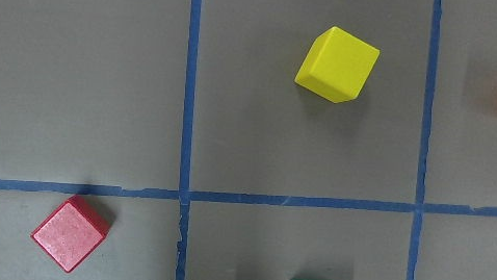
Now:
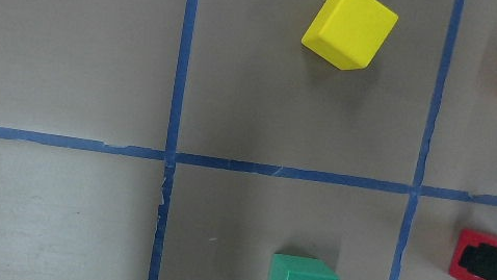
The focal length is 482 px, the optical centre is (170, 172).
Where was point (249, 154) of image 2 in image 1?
[257, 187]
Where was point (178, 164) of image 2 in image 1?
[192, 202]
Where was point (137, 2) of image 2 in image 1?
[143, 59]
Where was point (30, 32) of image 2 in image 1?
[49, 94]
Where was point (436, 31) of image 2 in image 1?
[417, 61]
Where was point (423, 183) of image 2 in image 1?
[425, 201]
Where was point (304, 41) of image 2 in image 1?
[297, 80]
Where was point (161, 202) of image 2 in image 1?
[179, 239]
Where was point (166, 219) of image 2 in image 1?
[185, 254]
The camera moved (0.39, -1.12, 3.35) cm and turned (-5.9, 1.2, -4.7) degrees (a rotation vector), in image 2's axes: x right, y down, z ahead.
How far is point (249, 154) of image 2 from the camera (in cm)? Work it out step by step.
In image 1: (257, 187)
Lens distortion: small
With the camera's turn undone = (257, 187) rotated by (5.9, -1.2, 4.7) degrees = (247, 144)
Shift in y = 144 - 154 = -10 px
Pixels from centre = 144 - 172 = -28 px
Depth = (focal length * move down - pixels from centre * move ahead) / shift = (482 * (-1.12) - (-28) * 3.35) / (-10) = (-539.84 - (-93.8)) / (-10) = -446.04 / (-10) = 44.6 cm
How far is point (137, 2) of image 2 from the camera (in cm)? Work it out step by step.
In image 1: (143, 59)
Lens distortion: small
With the camera's turn undone = (143, 59) rotated by (5.9, -1.2, 4.7) degrees = (144, 3)
Shift in x = 144 - 137 = 7 px, too small to triangulate
Depth: about 42.7 cm
